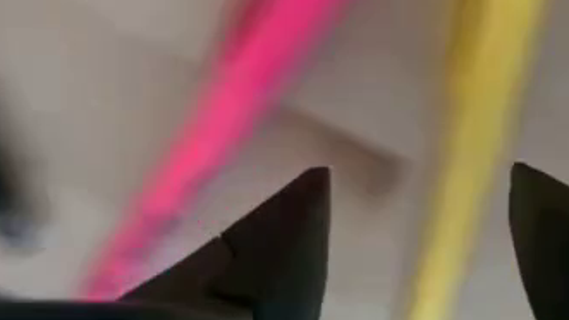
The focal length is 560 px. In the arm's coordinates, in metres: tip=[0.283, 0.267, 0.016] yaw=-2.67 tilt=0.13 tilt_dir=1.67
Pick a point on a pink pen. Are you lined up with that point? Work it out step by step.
Pink pen: pixel (263, 54)
Where the gripper would land: (416, 142)
Offset right in the image ≈ -0.031 m
Offset up in the image ≈ 0.023 m
Image right, in the arm's axes = (cos(yaw), sin(yaw)) = (cos(-2.67), sin(-2.67)) = (-0.891, -0.454)
Image up, in the arm's axes = (-sin(yaw), cos(yaw)) = (0.454, -0.891)
Move = offset right · image right + offset up · image up = -0.031 · (-0.891, -0.454) + 0.023 · (0.454, -0.891) = (0.038, -0.006) m
New position = tip + move = (0.283, 0.267) + (0.038, -0.006) = (0.321, 0.261) m
Distance to move = √(0.038² + (-0.006)²) = 0.038 m
Lined up (within 0.02 m)? 0.038 ≥ 0.02, so no
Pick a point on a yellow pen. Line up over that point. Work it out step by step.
Yellow pen: pixel (490, 54)
Where the gripper would land: (416, 142)
Offset right in the image ≈ 0.013 m
Offset up in the image ≈ 0.023 m
Image right, in the arm's axes = (cos(yaw), sin(yaw)) = (cos(-2.67), sin(-2.67)) = (-0.891, -0.454)
Image up, in the arm's axes = (-sin(yaw), cos(yaw)) = (0.454, -0.891)
Move = offset right · image right + offset up · image up = 0.013 · (-0.891, -0.454) + 0.023 · (0.454, -0.891) = (-0.001, -0.026) m
New position = tip + move = (0.283, 0.267) + (-0.001, -0.026) = (0.282, 0.241) m
Distance to move = √((-0.001)² + (-0.026)²) = 0.026 m
Lined up before the move (within 0.02 m)? 0.026 ≥ 0.02, so no
